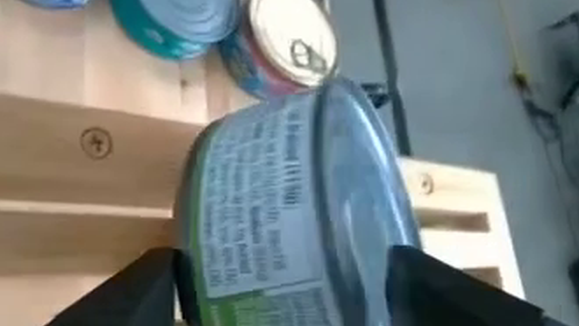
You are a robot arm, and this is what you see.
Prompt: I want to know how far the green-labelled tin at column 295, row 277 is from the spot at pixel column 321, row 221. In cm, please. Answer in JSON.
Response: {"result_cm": 1.0}

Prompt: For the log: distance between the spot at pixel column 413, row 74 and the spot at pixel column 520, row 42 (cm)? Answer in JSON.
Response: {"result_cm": 98.2}

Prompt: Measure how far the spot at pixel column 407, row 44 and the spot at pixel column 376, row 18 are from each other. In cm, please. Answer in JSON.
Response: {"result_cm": 18.4}

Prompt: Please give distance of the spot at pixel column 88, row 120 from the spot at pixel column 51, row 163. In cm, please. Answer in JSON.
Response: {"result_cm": 1.6}

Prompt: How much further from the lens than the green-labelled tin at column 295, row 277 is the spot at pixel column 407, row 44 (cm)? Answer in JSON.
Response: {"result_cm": 222.1}

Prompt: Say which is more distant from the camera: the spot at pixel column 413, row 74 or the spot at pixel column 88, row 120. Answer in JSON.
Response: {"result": "spot at pixel column 413, row 74"}

